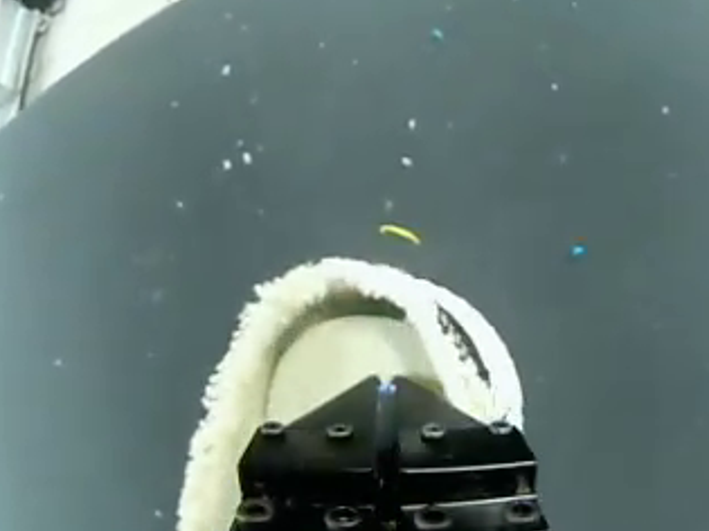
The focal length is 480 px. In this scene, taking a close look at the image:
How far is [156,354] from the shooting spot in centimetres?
17.5

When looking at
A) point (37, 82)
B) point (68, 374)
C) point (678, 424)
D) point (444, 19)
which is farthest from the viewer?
point (37, 82)

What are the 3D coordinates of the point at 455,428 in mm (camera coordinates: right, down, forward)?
(19, 32, 86)

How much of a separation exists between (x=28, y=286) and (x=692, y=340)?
0.29m

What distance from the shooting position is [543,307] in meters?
0.13

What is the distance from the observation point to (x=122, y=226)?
0.621 ft

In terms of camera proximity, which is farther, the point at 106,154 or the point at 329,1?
the point at 106,154

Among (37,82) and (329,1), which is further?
(37,82)

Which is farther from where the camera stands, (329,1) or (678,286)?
(329,1)

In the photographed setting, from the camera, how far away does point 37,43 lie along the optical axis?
1.50 meters

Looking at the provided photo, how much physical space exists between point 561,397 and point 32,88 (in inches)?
78.18

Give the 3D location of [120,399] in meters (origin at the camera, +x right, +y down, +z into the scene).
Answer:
(-0.098, 0.058, 0.179)

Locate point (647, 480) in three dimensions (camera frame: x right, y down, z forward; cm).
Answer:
(8.7, 6.9, 11.5)

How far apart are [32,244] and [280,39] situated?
169 millimetres

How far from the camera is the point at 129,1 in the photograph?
1.32 m

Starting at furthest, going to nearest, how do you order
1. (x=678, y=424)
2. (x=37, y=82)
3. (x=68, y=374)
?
(x=37, y=82), (x=68, y=374), (x=678, y=424)

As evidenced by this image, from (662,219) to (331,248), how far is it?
106 millimetres

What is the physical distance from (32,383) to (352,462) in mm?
209

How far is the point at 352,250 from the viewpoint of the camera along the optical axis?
15.4cm

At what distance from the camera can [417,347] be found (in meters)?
0.10

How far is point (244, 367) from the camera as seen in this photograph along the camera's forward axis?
104 millimetres

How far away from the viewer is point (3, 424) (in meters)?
0.21

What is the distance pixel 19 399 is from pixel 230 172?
17.9 cm
